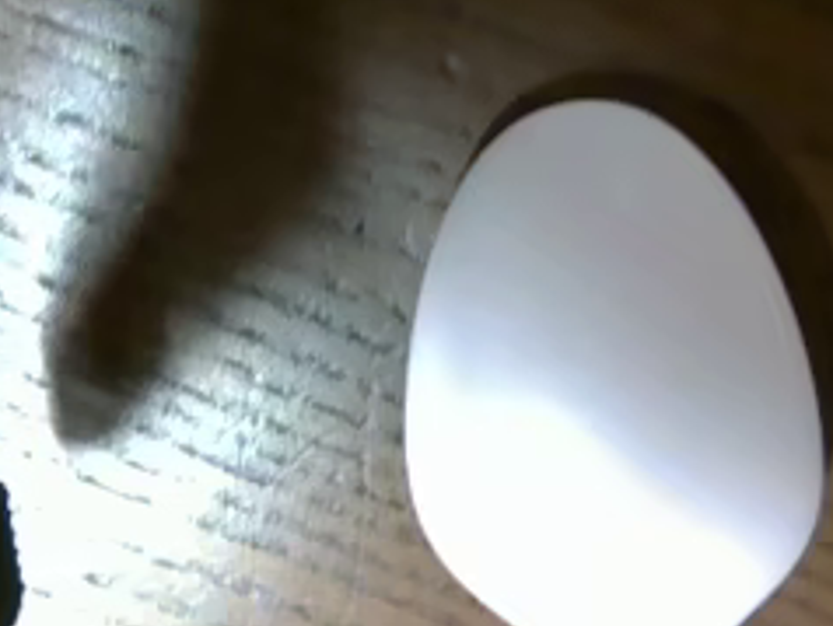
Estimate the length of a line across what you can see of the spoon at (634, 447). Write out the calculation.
Physical span ≈ 3.4 cm
Endpoints: (407, 447), (820, 447)
Span in pixels = 820 − 407 = 413 px
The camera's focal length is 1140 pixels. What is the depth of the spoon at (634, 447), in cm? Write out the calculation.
Depth = focal length × physical span / span in pixels = 1140 × 3.4 / 413 = 9.4 cm
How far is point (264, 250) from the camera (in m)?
0.096
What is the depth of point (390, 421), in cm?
10.3
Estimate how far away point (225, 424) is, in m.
0.104
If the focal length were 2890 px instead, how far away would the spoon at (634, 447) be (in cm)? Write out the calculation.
Depth = focal length × physical span / span in pixels = 2890 × 3.4 / 413 = 23.8 cm
